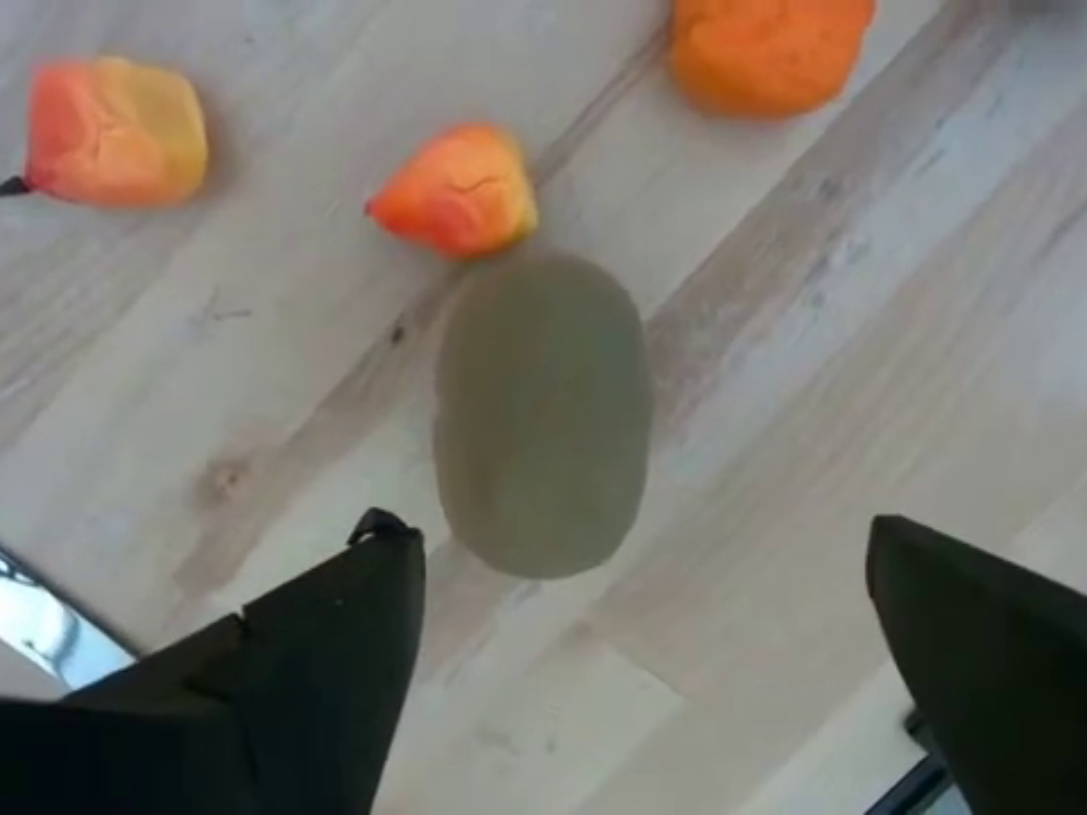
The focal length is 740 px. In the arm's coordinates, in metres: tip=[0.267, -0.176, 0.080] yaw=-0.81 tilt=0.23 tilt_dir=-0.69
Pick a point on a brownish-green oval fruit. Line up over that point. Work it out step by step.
Brownish-green oval fruit: at (542, 413)
Where the gripper would land: (578, 443)
Offset right in the image ≈ -0.007 m
Offset up in the image ≈ 0.007 m
Image right, in the arm's axes = (cos(yaw), sin(yaw)) = (cos(-0.81), sin(-0.81)) = (0.689, -0.724)
Image up, in the arm's axes = (-sin(yaw), cos(yaw)) = (0.724, 0.689)
Move = offset right * image right + offset up * image up = -0.007 * (0.689, -0.724) + 0.007 * (0.724, 0.689) = (0.000, 0.010) m
New position = tip + move = (0.267, -0.176) + (0.000, 0.010) = (0.267, -0.166) m
Length of the move = sqrt(0.000^2 + 0.010^2) = 0.010 m
Lined up to begin with (within 0.02 m)? 0.010 < 0.02, so yes
